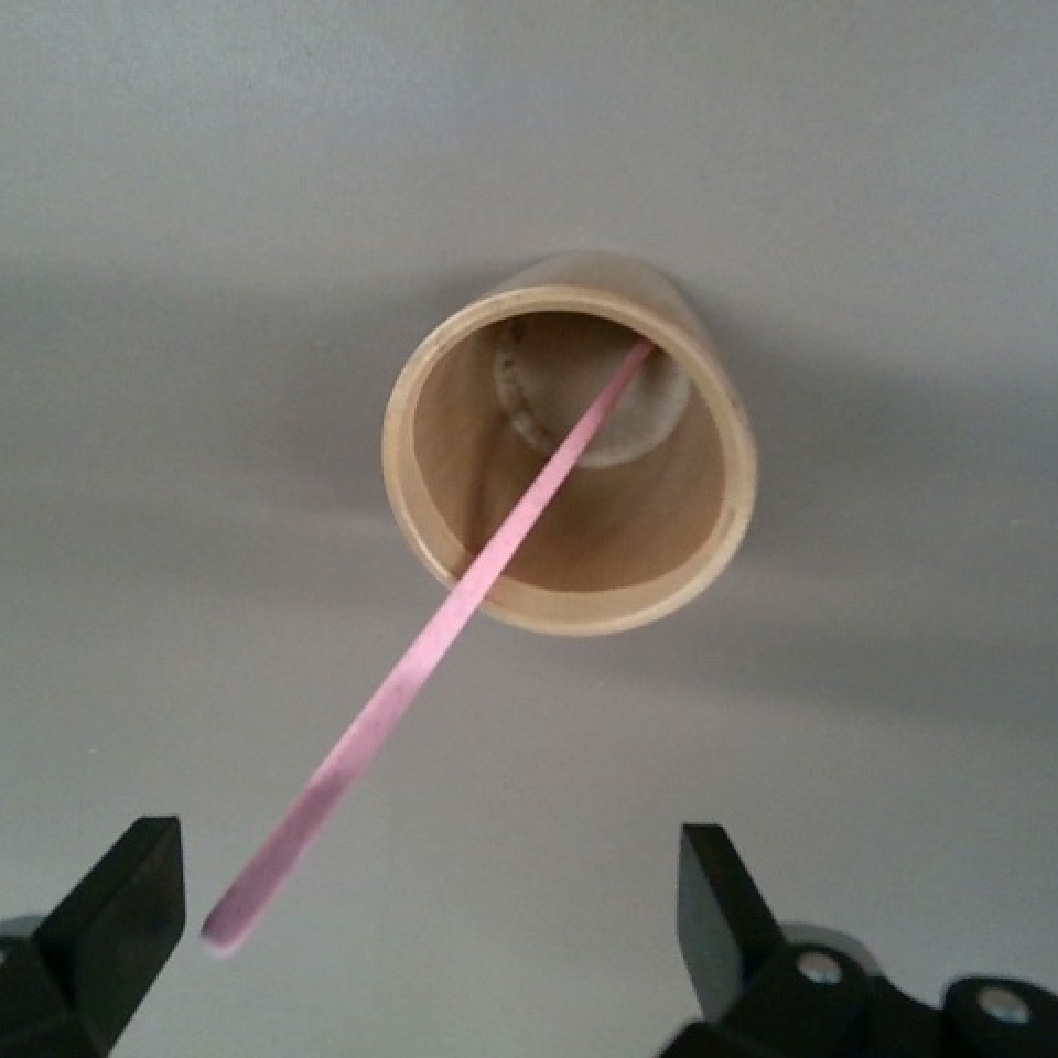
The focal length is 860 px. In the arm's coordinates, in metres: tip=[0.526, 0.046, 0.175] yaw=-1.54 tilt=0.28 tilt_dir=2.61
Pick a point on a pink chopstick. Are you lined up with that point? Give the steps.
Pink chopstick: at (444, 642)
Where the gripper would land: (530, 529)
Error right in the picture: about -0.002 m
Error up in the picture: about 0.031 m (measured parallel to the ground, though from here the point appears below the landing spot)
Picture right, in the arm's axes = (cos(yaw), sin(yaw)) = (cos(-1.54), sin(-1.54)) = (0.031, -1.000)
Picture up, in the arm's axes = (-sin(yaw), cos(yaw)) = (1.000, 0.031)
Move = error right * picture right + error up * picture up = -0.002 * (0.031, -1.000) + 0.031 * (1.000, 0.031) = (0.031, 0.003) m
Goal = tip + move = (0.526, 0.046) + (0.031, 0.003) = (0.557, 0.049) m
Length of the move = sqrt(0.031^2 + 0.003^2) = 0.031 m
Lined up (within 0.02 m)? 0.031 >= 0.02, so no
